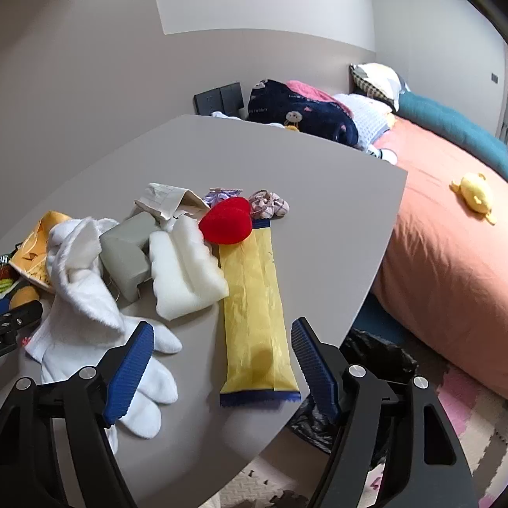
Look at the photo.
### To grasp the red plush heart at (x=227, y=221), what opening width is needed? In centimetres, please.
4.4 centimetres

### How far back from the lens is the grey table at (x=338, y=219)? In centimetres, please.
21.3 centimetres

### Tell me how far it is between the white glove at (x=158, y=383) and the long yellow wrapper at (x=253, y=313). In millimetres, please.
78 millimetres

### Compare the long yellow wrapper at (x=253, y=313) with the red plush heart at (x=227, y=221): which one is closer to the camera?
The long yellow wrapper

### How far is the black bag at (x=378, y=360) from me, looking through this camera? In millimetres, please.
620 millimetres

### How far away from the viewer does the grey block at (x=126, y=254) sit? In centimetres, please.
18.2 centimetres

